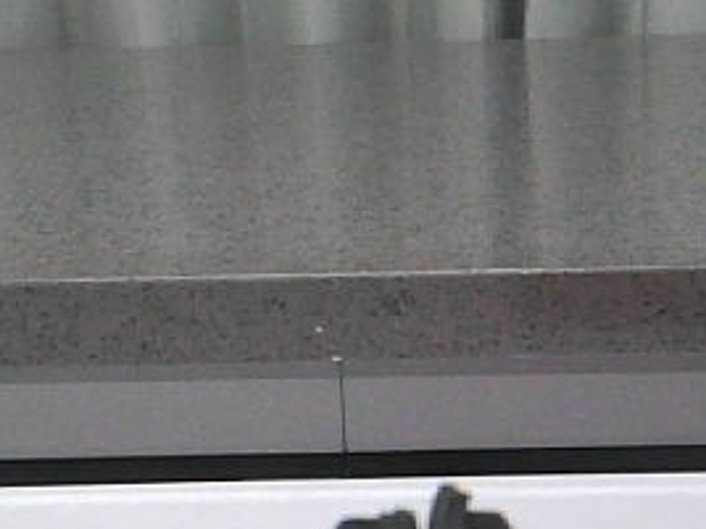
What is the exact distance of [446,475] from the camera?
582mm

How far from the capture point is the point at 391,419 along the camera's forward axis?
58.1cm

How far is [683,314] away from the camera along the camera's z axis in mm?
540

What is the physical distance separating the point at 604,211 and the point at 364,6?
52.9 cm

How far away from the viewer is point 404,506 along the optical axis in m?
0.551

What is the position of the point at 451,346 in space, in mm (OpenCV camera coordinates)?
(43, 35, 554)

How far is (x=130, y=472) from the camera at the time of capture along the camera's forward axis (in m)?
0.597

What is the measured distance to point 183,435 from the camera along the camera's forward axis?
58.7cm

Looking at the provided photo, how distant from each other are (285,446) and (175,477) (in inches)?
2.06

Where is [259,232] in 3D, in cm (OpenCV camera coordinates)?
(-4.4, -1.5, 60.9)

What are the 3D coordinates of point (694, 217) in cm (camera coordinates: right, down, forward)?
(15.9, -2.2, 59.7)

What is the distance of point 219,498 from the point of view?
1.864ft

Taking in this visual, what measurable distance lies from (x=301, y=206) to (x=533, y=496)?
191mm

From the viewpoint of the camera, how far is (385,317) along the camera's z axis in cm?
55.2

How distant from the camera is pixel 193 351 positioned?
56.6 centimetres

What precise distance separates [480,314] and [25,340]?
198 millimetres
